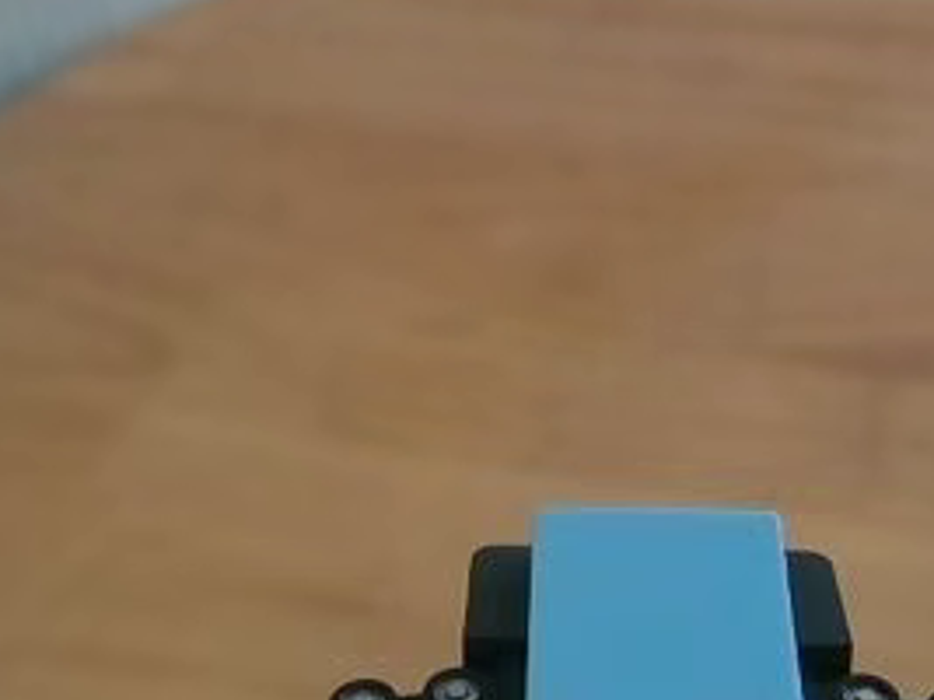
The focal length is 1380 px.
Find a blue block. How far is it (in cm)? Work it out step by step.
Position in the image: (662, 645)
Edge pixels: (529, 682), (799, 682)
Span in the image = 799 - 529 = 270 px
Actual span ≈ 2.8 cm
Distance = focal length · actual span / span in the image = 1380 · 2.8 / 270 = 14.3 cm
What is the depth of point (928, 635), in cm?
26.3
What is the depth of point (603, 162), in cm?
39.5
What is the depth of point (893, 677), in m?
0.256
